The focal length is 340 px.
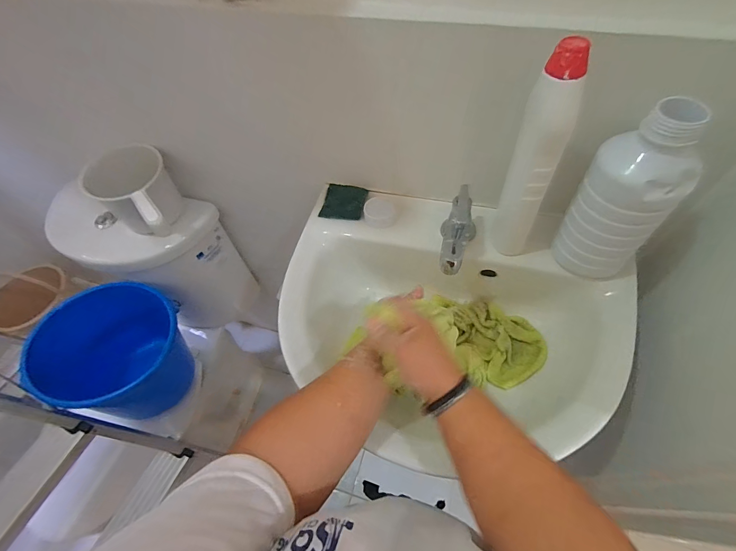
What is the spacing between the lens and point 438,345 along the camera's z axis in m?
0.32

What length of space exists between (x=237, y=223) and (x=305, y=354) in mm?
572

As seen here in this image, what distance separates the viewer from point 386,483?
0.51 metres

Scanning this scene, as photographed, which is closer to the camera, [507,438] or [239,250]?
[507,438]

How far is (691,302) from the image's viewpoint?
0.41 m

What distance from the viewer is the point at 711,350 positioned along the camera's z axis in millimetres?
374

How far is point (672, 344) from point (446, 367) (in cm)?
32.9

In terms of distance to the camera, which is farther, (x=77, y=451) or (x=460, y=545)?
(x=77, y=451)

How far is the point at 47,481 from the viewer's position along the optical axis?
602 millimetres

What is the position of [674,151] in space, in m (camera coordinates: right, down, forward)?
(0.288, -0.116, 0.323)

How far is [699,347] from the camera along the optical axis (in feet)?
1.28

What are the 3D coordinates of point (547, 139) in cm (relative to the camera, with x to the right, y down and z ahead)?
(18.8, -14.3, 35.8)

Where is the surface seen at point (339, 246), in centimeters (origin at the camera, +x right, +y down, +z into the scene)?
(-4.5, -4.6, 53.7)

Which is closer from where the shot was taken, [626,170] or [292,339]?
[626,170]

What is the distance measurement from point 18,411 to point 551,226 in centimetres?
180.5

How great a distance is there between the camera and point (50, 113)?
944mm

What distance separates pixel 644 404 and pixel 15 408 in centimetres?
184.9

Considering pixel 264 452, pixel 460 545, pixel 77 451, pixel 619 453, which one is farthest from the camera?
pixel 77 451

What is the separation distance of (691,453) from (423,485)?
1.070 ft

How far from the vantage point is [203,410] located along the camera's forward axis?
952 millimetres

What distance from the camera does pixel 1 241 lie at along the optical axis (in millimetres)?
1263

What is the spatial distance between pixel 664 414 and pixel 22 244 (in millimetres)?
1932

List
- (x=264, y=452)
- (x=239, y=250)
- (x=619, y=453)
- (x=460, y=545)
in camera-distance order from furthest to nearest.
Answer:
(x=239, y=250), (x=619, y=453), (x=264, y=452), (x=460, y=545)
